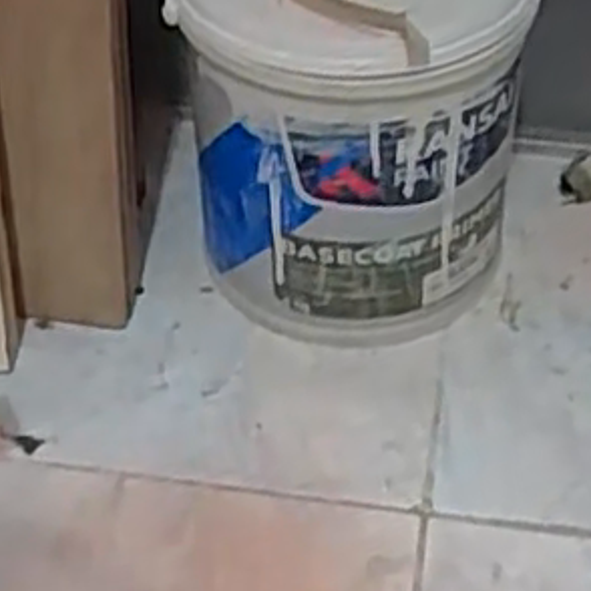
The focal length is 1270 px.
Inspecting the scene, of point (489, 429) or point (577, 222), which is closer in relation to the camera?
point (489, 429)

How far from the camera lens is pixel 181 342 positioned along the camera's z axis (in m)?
0.704

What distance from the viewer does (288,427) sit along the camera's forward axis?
66.3 centimetres

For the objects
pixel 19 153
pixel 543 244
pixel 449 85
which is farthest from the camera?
pixel 543 244

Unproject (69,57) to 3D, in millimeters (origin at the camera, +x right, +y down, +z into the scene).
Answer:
(-106, -111, 589)

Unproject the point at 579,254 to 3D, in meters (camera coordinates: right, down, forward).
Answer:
(0.166, -0.024, 0.739)

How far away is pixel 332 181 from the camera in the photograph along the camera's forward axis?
0.607m

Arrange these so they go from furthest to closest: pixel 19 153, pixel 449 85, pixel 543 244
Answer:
pixel 543 244 → pixel 19 153 → pixel 449 85

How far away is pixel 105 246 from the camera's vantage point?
2.257 feet

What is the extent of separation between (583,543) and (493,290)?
157 millimetres

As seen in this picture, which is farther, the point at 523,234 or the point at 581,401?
the point at 523,234

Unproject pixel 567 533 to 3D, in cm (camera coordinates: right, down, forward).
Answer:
(13.0, 11.3, 61.3)

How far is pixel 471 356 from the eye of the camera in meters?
0.688

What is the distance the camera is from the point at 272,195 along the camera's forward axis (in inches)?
24.71

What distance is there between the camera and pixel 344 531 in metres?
0.622

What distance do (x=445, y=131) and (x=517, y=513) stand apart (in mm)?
188

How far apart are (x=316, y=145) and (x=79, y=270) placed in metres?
0.176

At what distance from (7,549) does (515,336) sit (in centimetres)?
28.7

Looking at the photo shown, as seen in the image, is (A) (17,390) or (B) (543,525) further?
(A) (17,390)

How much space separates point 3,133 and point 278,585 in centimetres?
26.1

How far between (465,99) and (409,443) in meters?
0.180

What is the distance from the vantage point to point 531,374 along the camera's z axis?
67.5 centimetres

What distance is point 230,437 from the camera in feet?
2.165
